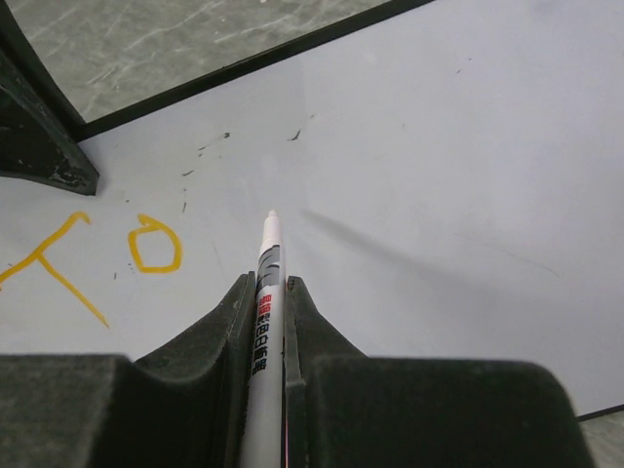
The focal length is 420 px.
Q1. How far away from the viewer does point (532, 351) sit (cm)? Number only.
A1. 27.2

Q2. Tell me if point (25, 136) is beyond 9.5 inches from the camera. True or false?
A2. False

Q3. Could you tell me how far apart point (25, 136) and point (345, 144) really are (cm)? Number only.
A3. 13.7

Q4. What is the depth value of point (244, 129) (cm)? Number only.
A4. 19.3

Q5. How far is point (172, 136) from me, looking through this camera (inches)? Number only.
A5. 7.5

